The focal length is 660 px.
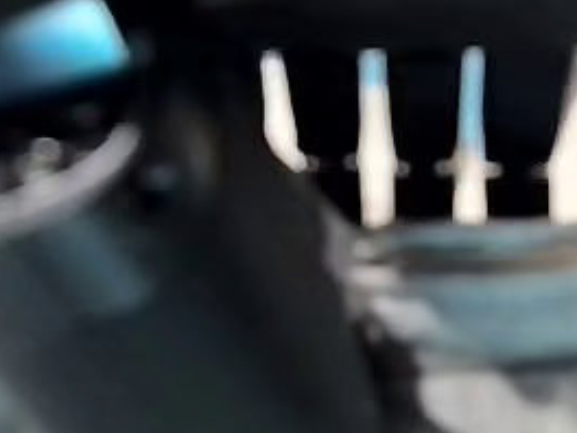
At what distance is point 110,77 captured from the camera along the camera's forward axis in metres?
0.064

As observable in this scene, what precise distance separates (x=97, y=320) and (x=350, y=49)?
3.9 cm

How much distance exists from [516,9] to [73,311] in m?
0.052

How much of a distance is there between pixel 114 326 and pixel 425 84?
0.068 metres

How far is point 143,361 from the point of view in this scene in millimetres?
74

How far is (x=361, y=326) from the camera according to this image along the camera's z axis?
0.108 meters

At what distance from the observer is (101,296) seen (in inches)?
2.67

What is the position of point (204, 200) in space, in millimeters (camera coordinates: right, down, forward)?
(-8, -2, 68)

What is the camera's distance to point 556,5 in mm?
61

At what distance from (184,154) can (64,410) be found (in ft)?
0.103

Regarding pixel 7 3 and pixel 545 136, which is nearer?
pixel 7 3

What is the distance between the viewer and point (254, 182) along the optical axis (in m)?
0.074

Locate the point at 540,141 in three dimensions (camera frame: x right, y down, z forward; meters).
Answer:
(0.049, -0.015, 0.122)

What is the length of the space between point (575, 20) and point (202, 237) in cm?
4.5

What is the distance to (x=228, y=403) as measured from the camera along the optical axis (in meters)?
0.079

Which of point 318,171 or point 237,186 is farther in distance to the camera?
point 318,171

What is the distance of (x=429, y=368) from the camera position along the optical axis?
4.25 inches

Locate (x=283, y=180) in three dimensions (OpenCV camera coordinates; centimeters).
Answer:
(0.0, -0.4, 7.9)

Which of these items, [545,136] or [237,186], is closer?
[237,186]

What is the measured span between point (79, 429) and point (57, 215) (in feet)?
0.094

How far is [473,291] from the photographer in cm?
10.6
